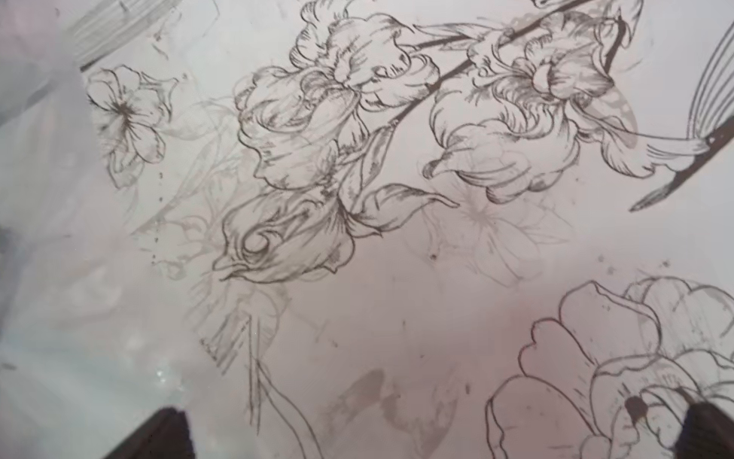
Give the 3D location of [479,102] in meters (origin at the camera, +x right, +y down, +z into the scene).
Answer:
(0.050, -0.053, 0.214)

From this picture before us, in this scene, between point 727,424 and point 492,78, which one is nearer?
point 727,424

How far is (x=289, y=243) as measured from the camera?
20.4 centimetres

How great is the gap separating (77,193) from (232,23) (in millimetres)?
100

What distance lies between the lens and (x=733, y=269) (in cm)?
17.1

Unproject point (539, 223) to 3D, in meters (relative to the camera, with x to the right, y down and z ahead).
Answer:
(0.067, -0.003, 0.190)

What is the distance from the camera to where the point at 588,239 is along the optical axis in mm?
184

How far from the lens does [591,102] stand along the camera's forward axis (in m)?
0.206

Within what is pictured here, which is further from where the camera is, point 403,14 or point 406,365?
point 403,14

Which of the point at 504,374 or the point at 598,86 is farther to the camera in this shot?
the point at 598,86

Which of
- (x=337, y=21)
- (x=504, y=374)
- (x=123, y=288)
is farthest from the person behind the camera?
(x=337, y=21)

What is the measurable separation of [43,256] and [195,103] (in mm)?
80

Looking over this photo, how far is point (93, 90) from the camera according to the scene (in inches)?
9.81

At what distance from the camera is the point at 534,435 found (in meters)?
0.165

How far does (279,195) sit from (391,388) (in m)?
0.083

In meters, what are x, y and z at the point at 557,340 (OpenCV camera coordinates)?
(0.066, 0.035, 0.174)

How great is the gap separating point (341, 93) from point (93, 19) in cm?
14.0

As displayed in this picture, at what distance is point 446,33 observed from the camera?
23.2 centimetres

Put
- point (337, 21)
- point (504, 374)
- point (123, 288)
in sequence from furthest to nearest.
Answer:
point (337, 21) > point (123, 288) > point (504, 374)

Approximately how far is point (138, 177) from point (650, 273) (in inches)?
8.12

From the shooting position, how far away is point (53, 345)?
0.204 metres

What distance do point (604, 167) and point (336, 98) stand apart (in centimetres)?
11.9

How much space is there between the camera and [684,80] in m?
0.204
